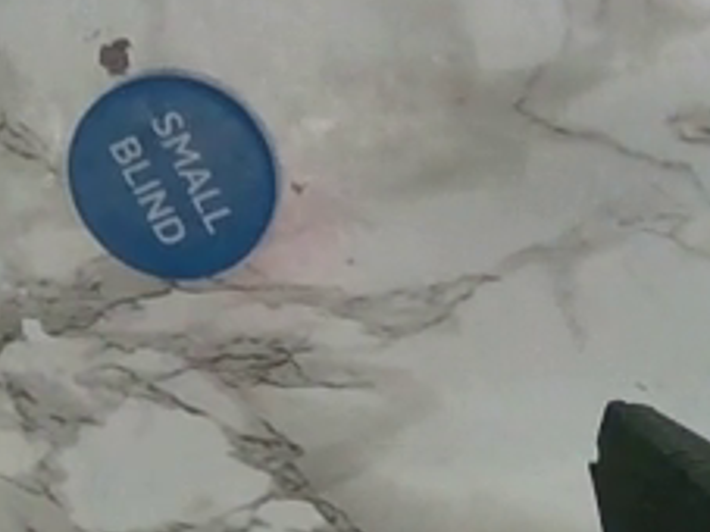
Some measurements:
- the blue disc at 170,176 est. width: 5 centimetres
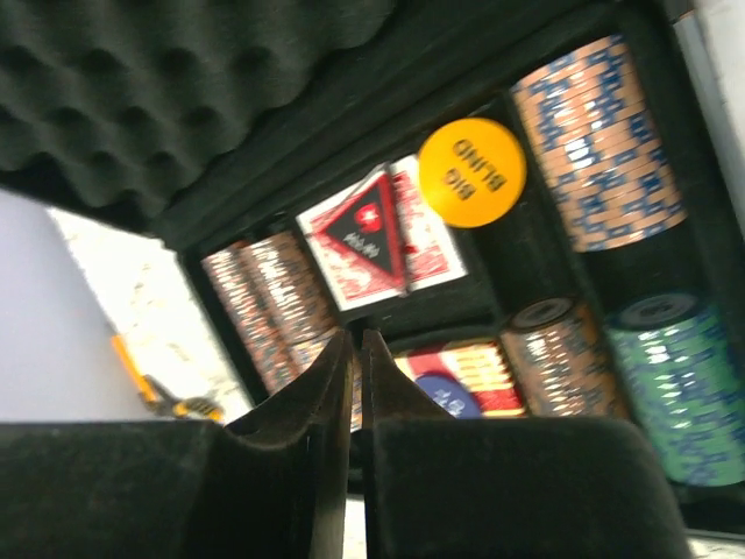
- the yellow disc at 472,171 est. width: 5 centimetres
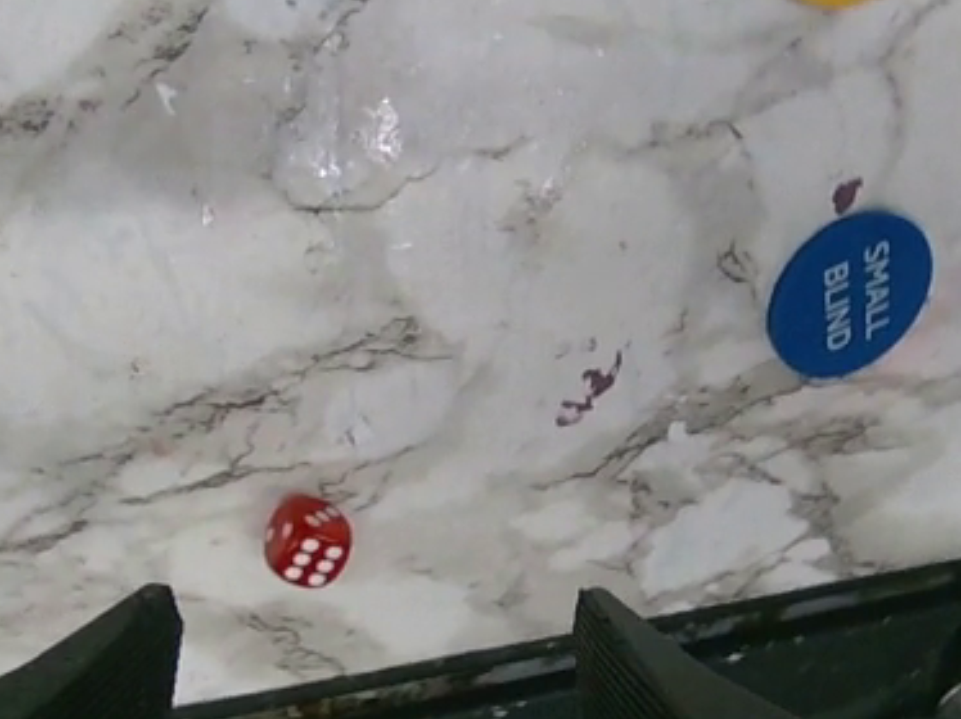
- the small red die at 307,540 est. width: 2 centimetres
